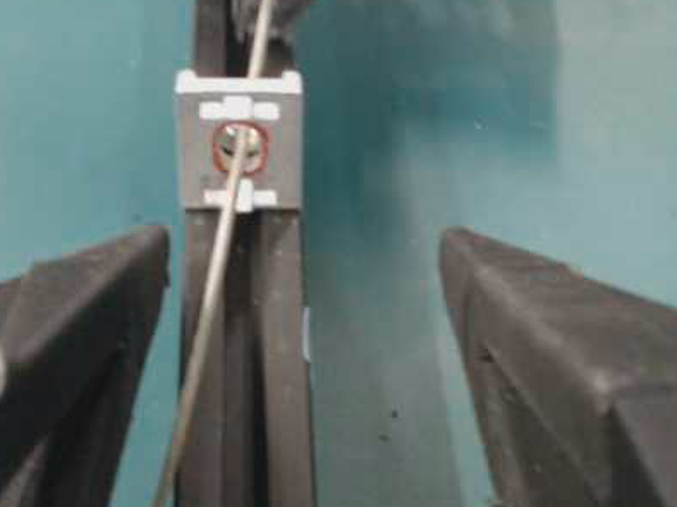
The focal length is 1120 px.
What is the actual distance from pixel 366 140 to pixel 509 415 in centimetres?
13.1

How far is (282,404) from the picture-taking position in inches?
6.43

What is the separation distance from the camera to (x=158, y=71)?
262 mm

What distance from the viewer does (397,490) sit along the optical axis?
7.78 inches

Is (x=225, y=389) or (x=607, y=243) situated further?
(x=607, y=243)

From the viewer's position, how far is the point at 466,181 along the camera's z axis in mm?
247

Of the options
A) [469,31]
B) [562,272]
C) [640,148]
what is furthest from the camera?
[469,31]

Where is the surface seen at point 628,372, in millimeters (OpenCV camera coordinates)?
(25, 10, 98)

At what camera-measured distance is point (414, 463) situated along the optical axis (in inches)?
7.93

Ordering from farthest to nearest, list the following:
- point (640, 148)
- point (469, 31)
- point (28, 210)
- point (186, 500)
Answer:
1. point (469, 31)
2. point (640, 148)
3. point (28, 210)
4. point (186, 500)

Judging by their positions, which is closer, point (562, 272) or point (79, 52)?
point (562, 272)

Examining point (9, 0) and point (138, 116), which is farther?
point (9, 0)

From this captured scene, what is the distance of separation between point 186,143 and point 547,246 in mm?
93

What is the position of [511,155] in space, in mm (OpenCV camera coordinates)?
(39, -22, 253)

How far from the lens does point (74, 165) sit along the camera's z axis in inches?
9.49

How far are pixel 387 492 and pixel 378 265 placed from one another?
0.05 metres

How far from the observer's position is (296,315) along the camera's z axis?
0.570 ft

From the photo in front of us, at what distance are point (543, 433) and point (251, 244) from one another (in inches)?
2.98

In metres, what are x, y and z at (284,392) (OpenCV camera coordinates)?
(-0.008, 0.020, 0.165)

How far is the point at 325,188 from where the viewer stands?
243 millimetres

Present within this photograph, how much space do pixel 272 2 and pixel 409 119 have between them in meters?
0.08

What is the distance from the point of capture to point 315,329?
0.718 ft

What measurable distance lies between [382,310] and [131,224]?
5.5cm
